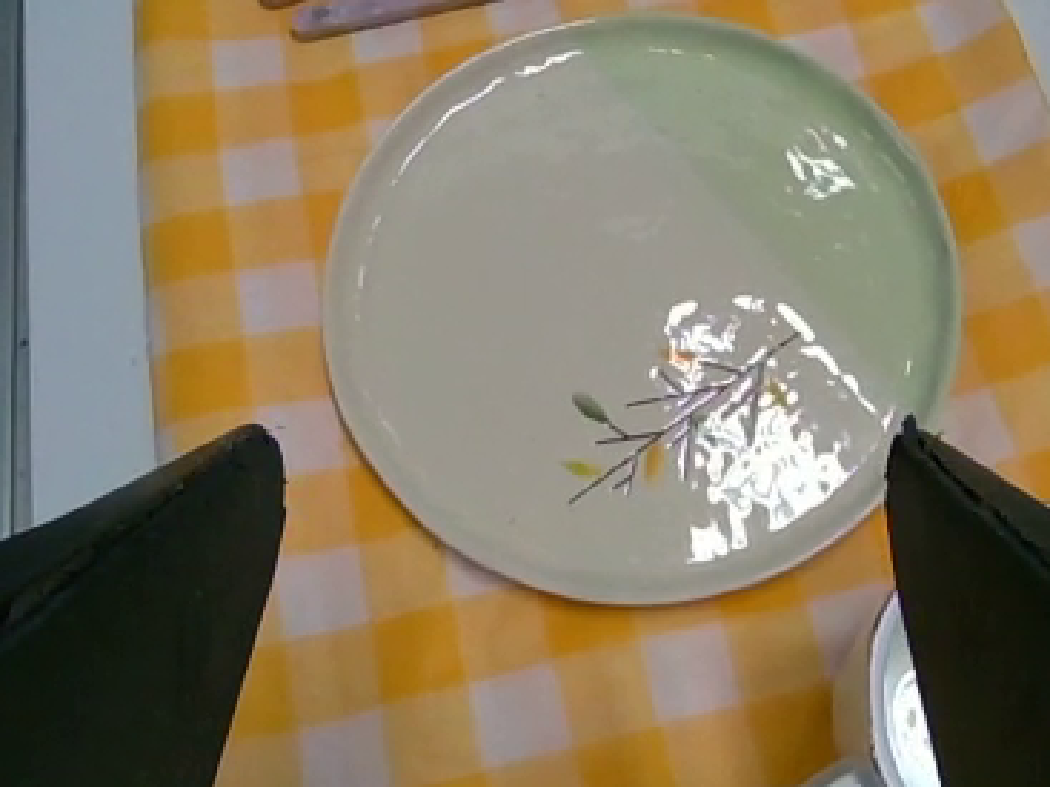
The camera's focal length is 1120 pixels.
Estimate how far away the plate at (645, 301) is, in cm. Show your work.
True size ≈ 21.0 cm
Edge pixels: (477, 562), (796, 52)
Size in pixels = √((796 − 477)² + (562 − 52)²) = 602 px
Distance = focal length × true size ÷ size in pixels = 1120 × 21.0 ÷ 602 = 39.1 cm
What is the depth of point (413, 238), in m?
0.383
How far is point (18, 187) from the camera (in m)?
0.417
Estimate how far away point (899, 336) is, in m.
0.364
